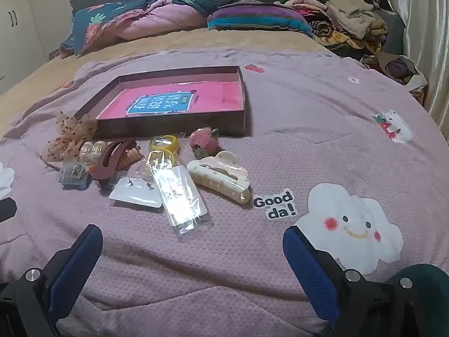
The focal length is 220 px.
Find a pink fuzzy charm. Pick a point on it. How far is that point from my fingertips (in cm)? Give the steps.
Where the fingertips would meet: pixel (194, 227), depth ≈ 12.9 cm
Pink fuzzy charm: pixel (203, 141), depth ≈ 27.7 cm
Ahead = object depth - fingertip depth = 27.7 - 12.9 = 14.8 cm
Right of the fingertips ≈ 1.3 cm
Down from the fingertips ≈ -6.7 cm
Straight-line distance = √(ahead² + right² + down²) = √(14.8² + 1.3² + (-6.7)²) = 16.3 cm
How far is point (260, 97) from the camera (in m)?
0.399
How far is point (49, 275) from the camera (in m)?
0.065
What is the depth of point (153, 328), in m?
0.174
